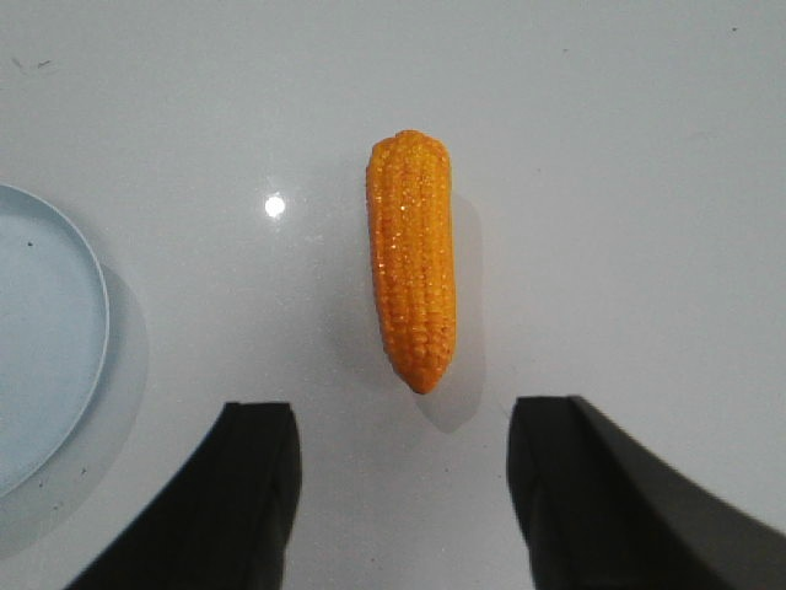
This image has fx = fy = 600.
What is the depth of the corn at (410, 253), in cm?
31.0
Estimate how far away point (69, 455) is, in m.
0.319
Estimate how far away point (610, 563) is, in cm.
7.7
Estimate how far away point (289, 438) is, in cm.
10.2
